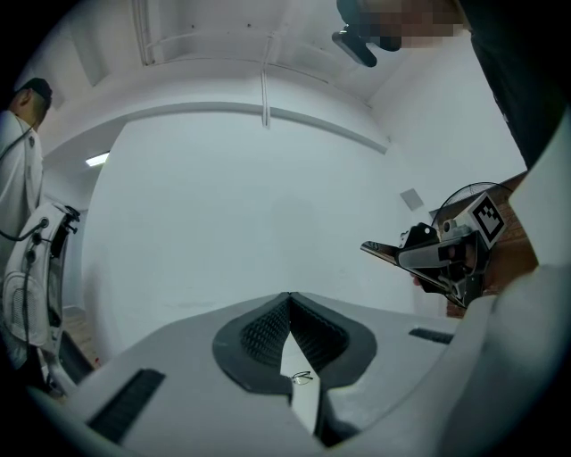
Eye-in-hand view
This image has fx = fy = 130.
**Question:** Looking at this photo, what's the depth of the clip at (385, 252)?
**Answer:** 8.1 in.

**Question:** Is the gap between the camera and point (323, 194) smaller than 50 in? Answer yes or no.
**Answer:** Yes.

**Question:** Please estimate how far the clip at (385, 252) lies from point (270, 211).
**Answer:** 18.7 in.

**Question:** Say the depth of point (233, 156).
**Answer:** 24.0 in.

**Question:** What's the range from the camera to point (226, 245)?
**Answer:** 19.8 in.

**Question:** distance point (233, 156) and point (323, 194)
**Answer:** 20.2 in.

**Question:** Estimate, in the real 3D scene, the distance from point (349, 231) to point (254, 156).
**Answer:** 25.6 in.

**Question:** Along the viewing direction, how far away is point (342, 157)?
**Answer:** 33.9 in.

